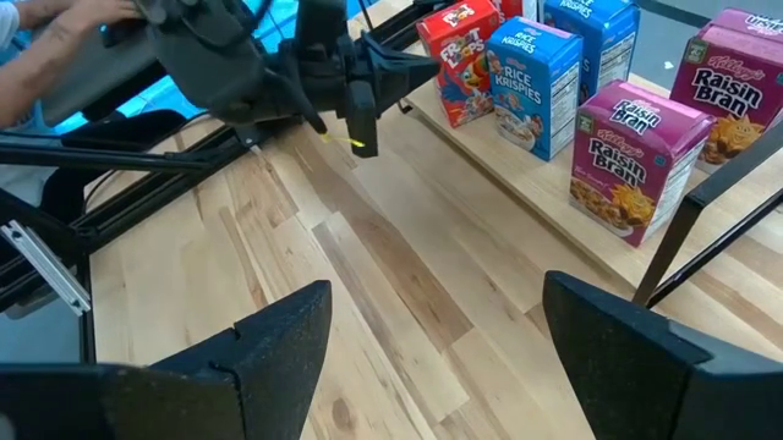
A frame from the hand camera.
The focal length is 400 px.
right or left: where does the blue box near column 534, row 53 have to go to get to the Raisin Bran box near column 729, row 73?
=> right
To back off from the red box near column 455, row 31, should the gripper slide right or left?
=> left
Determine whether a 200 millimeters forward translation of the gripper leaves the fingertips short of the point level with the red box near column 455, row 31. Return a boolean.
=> true
